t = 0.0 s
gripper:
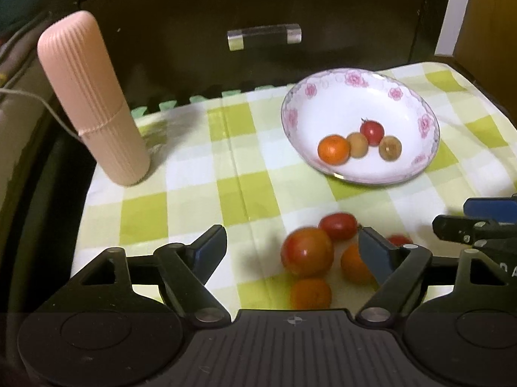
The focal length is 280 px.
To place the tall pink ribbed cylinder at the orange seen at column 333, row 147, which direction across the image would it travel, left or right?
Right.
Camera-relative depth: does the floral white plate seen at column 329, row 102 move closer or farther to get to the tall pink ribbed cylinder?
Closer.
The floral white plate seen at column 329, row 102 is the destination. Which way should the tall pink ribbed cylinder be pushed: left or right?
Right.
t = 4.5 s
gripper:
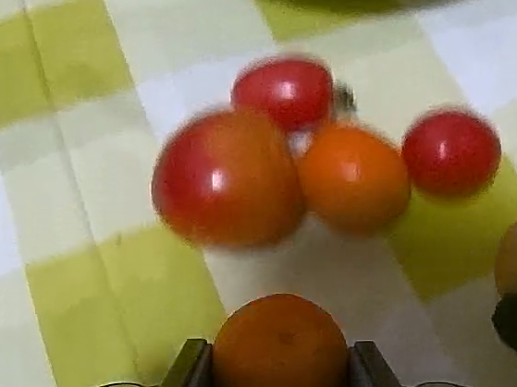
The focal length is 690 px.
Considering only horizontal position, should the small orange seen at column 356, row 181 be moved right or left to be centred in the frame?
Left.
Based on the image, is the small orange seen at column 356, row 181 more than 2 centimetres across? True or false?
True.
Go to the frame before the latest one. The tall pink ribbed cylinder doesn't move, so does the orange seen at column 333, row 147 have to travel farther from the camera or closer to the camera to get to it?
Closer.
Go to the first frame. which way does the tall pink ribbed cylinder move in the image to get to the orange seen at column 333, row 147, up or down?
Down.
